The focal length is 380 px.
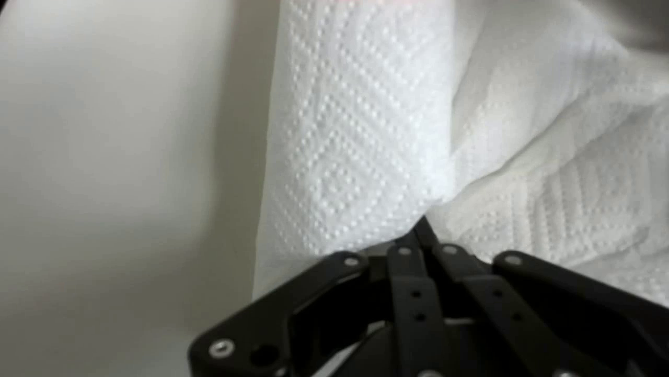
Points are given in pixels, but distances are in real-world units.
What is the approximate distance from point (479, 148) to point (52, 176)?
0.650ft

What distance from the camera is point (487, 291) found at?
0.098 metres

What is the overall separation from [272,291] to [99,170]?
0.129 m

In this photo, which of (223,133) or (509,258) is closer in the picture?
(509,258)

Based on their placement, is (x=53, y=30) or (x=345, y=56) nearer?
(x=345, y=56)

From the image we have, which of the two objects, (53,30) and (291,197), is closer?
(291,197)

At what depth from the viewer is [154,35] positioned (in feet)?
0.564

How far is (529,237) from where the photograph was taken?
15.9cm

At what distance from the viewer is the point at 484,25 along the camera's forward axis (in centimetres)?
15.5

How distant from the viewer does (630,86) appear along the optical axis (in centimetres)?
15.3

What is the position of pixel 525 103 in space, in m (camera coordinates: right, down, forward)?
(0.077, -0.036, 0.157)

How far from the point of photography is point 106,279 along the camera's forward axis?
7.52 inches

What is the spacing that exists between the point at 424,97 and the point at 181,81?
0.111 m

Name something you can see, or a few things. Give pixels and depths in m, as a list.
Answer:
- white paper towel (361,130): 0.128 m

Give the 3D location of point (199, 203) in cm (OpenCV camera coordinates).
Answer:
(-6.5, 0.6, 18.1)

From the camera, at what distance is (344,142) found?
0.421 ft

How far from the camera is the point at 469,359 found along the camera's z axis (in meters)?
0.084

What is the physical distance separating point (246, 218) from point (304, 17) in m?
0.094
